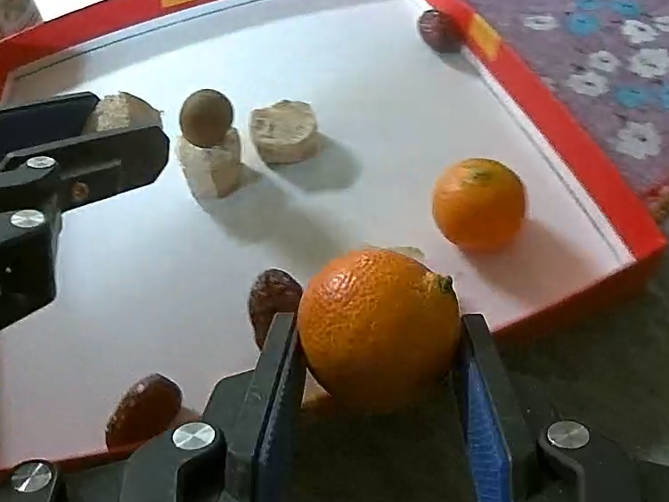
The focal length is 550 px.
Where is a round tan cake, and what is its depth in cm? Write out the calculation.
Pixel: (286, 132)
Edge pixels: (252, 143), (317, 122)
Apparent span = √((317 - 252)² + (143 - 122)²) = 68 px
Actual span ≈ 2.8 cm
Depth = focal length × actual span / apparent span = 550 × 2.8 / 68 = 22.6 cm
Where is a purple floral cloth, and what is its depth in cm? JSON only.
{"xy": [631, 23], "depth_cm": 29.7}
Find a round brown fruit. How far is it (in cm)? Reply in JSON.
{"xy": [207, 115], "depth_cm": 19.8}
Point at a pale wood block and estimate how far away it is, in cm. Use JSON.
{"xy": [211, 170], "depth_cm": 20.8}
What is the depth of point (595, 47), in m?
0.286
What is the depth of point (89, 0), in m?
1.850
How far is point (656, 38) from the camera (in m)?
0.289
